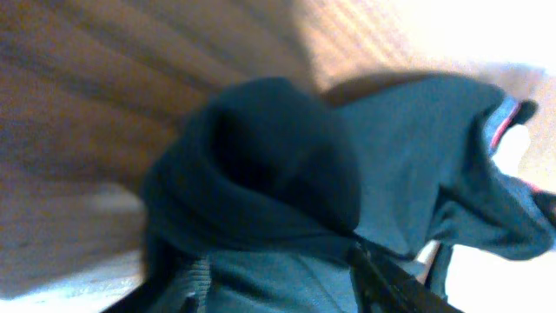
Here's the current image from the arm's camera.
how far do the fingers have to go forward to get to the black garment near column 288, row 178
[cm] 3 centimetres
